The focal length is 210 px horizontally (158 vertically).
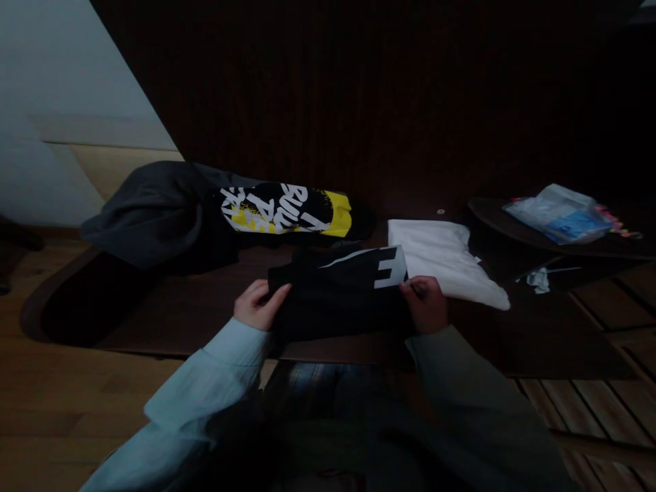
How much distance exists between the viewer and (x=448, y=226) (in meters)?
0.56

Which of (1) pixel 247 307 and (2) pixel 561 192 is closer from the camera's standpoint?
(1) pixel 247 307

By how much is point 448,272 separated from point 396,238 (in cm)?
14.8

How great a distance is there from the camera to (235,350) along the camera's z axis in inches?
9.96

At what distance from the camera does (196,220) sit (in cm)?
43.5

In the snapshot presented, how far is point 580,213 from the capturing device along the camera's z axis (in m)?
0.37

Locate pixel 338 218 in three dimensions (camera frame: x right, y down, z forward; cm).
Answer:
(2.4, -8.0, 47.1)

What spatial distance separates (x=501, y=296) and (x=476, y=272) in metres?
0.07

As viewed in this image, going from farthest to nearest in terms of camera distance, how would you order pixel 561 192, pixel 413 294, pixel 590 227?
pixel 561 192 → pixel 590 227 → pixel 413 294

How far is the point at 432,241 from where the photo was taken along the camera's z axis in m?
0.50

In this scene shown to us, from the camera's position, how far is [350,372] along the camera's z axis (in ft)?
1.55

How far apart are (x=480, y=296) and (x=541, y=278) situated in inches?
11.93

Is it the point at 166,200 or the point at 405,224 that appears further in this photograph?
the point at 405,224

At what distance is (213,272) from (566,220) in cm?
69.8

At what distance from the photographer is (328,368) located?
473mm

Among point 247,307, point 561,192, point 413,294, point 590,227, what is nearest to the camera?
point 247,307

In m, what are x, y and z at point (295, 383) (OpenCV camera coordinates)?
(-0.066, 0.367, 0.429)

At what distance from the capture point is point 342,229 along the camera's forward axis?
0.48 meters

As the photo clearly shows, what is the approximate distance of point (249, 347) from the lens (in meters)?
0.26

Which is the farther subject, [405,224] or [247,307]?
[405,224]

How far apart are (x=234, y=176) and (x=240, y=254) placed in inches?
8.87

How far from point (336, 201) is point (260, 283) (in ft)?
0.93

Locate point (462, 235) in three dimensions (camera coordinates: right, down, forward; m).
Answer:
(0.365, -0.040, 0.560)
